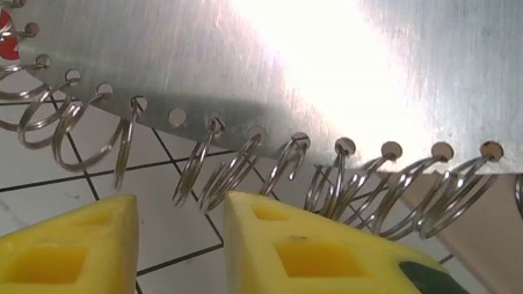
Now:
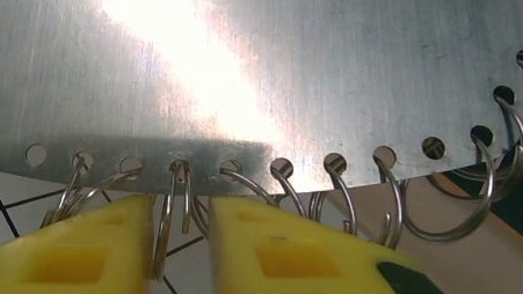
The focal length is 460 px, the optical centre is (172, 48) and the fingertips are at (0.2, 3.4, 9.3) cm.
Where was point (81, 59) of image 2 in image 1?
[218, 39]
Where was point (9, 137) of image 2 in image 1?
[156, 100]
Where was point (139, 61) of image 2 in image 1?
[269, 45]
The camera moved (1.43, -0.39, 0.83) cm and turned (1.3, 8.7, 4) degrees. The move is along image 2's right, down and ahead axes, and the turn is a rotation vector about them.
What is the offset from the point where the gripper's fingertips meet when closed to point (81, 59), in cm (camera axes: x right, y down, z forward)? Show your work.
Match in image 1: (218, 39)
Lens distortion: small
Corrected for the turn = (218, 39) rotated by (-1.3, -8.7, -4) degrees = (148, 49)
Shift in x = 148 - 81 = 67 px
Pixels from centre = 148 - 172 = -24 px
Depth = (focal length * move right - pixels from centre * move ahead) / shift = (460 * 1.43 - (-24) * 0.83) / 67 = (657.8 - (-19.92)) / 67 = 677.72 / 67 = 10.1 cm
Right of the camera = (x - centre x) * depth / focal length = (81 - 172) * 10.1 / 460 = -2.0 cm
Down from the camera = (y - centre y) * depth / focal length = (59 - 48) * 10.1 / 460 = 0.2 cm
Offset = (right, down, depth) - fingertips = (-2.0, 0.2, 10.1) - (0.2, 3.4, 9.3) = (-2.2, -3.2, 0.8) cm
If I closed now, would that point be between the fingertips? no
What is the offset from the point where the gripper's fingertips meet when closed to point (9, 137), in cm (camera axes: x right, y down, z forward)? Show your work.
Match in image 1: (156, 100)
Lens distortion: small
Corrected for the turn = (156, 100) rotated by (-1.3, -8.7, -4) degrees = (89, 115)
Shift in x = 89 - 9 = 80 px
Pixels from centre = 89 - 172 = -83 px
Depth = (focal length * move right - pixels from centre * move ahead) / shift = (460 * 1.43 - (-83) * 0.83) / 80 = (657.8 - (-68.89)) / 80 = 726.69 / 80 = 9.1 cm
Right of the camera = (x - centre x) * depth / focal length = (9 - 172) * 9.1 / 460 = -3.2 cm
Down from the camera = (y - centre y) * depth / focal length = (137 - 48) * 9.1 / 460 = 1.8 cm
Offset = (right, down, depth) - fingertips = (-3.2, 1.8, 9.1) - (0.2, 3.4, 9.3) = (-3.4, -1.6, -0.2) cm
If I closed now, would that point be between the fingertips? maybe
